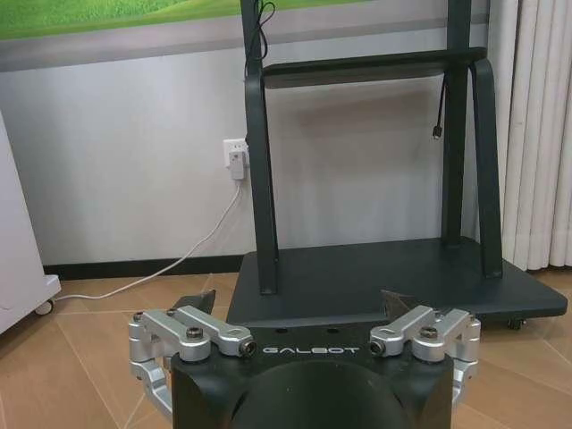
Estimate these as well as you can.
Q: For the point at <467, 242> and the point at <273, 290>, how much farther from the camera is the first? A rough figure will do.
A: Approx. 0.21 metres
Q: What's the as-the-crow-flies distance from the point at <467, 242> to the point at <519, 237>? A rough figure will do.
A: Approx. 0.13 metres
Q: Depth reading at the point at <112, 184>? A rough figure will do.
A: Approx. 1.13 metres
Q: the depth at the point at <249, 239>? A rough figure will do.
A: Approx. 1.15 metres
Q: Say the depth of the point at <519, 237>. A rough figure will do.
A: Approx. 0.94 metres
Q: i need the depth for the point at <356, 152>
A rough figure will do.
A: Approx. 1.06 metres
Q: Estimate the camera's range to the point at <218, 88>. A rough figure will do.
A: Approx. 1.03 metres
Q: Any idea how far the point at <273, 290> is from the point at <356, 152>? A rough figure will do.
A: Approx. 0.51 metres
